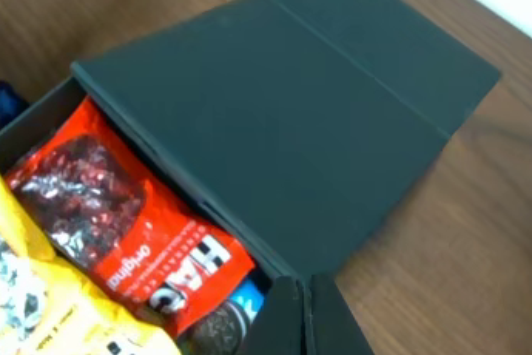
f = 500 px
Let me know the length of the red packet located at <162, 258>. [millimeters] Best guess, 149 millimeters.
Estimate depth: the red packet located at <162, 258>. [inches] Looks like 11.4 inches.
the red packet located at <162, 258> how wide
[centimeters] roughly 6.5 centimeters
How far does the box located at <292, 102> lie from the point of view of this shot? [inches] It's roughly 13.8 inches from the lens.
